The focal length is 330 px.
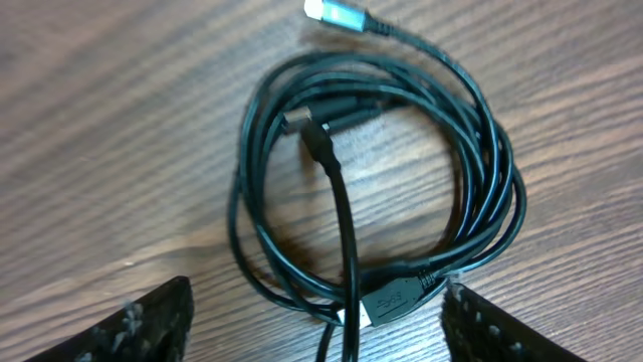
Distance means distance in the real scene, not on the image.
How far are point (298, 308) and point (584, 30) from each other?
0.221 meters

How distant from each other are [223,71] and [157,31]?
0.040 meters

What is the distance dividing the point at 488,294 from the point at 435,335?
0.038 m

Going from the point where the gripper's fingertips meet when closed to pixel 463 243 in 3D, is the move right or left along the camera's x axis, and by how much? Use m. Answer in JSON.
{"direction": "right", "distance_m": 0.071}

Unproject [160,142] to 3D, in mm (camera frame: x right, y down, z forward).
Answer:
(-86, -21, 171)

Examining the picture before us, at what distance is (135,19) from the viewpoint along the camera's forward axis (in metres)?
0.169

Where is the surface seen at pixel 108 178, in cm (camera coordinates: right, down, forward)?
(-11.3, -0.2, 17.0)

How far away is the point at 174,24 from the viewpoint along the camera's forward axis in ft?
0.558

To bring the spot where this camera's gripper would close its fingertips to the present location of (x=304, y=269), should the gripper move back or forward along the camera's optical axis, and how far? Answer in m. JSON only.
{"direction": "forward", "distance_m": 0.070}

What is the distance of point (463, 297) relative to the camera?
84 millimetres

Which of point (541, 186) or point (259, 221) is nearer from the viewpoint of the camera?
point (259, 221)

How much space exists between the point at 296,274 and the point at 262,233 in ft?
0.086

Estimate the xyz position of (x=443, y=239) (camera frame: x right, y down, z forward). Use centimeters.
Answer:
(6.7, 3.2, 18.1)

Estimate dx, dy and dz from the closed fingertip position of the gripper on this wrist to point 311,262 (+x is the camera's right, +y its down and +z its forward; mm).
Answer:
(-5, 10, 82)

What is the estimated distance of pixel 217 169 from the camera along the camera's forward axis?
0.173m

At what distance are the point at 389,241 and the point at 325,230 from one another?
36 mm

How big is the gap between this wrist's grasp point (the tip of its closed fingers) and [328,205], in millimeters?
84

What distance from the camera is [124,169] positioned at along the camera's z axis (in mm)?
170

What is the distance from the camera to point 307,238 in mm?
177

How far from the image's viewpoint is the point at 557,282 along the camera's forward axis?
0.185 meters

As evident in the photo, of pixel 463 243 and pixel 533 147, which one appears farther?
pixel 533 147

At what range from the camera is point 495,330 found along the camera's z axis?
0.069 meters

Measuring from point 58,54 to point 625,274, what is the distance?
0.335m

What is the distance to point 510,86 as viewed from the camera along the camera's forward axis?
0.181 metres
